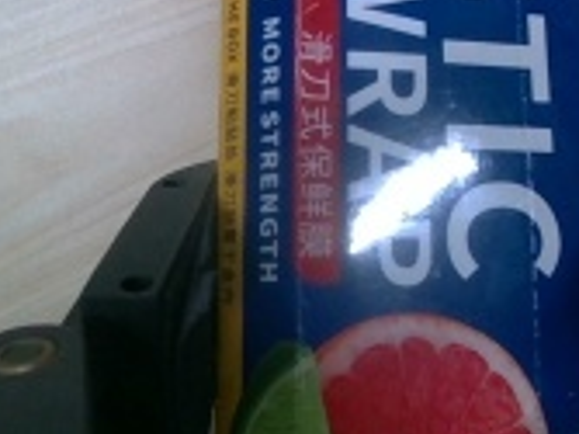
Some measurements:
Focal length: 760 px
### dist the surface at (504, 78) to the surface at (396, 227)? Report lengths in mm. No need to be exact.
About 23 millimetres.

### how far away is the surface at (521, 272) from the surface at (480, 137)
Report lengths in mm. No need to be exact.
About 16 millimetres.

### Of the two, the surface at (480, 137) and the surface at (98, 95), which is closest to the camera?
The surface at (480, 137).

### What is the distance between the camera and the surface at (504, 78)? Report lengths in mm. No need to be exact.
About 88 millimetres.

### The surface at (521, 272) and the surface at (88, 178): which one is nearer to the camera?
The surface at (521, 272).

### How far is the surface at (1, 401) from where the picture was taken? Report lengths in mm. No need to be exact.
About 65 millimetres.

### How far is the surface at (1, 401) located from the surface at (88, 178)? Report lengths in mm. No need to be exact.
About 177 millimetres.

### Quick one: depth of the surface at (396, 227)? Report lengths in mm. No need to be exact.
About 82 millimetres.

